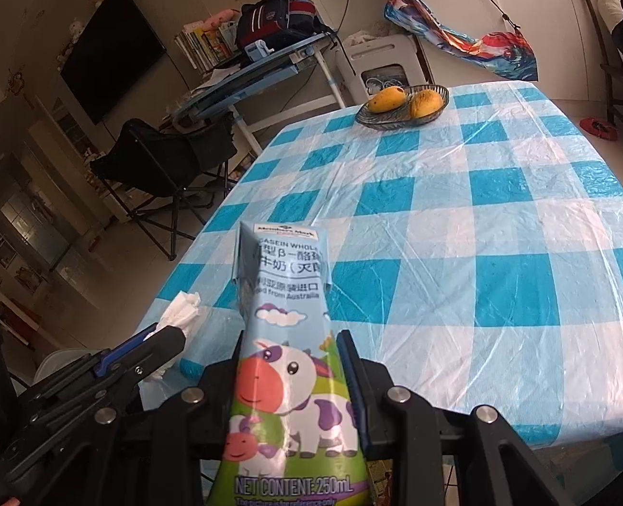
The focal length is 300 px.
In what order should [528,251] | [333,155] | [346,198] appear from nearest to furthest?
1. [528,251]
2. [346,198]
3. [333,155]

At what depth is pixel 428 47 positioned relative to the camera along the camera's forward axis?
930 millimetres

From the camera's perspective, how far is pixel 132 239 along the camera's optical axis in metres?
2.115

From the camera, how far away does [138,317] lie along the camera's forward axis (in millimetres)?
1240

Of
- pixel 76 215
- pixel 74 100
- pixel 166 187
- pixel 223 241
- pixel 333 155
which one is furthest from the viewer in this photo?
pixel 76 215

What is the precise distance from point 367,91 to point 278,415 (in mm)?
1393

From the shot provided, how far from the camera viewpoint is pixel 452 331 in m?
0.152

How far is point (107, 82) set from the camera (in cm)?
162.3

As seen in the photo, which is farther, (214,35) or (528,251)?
(214,35)

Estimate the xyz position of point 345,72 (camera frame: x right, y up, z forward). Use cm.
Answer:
(16.1, 80.7, 113.5)

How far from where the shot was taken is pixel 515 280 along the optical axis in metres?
0.153

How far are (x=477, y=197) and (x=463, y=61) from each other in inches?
44.86

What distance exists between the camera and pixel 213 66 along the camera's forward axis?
1.320m

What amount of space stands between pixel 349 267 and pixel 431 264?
0.210 ft

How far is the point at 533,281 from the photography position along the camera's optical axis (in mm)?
145

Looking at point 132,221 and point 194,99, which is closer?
point 194,99

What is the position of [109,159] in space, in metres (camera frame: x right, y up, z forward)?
(-0.832, 0.406, 0.973)

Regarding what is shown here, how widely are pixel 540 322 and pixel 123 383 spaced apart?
224 millimetres

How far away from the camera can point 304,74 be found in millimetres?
1372

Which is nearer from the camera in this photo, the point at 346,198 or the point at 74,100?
the point at 346,198

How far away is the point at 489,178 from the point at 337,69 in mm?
1242

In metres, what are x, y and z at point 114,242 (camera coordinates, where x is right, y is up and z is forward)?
(-1.986, 0.132, 2.500)

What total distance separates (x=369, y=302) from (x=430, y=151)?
0.204 meters
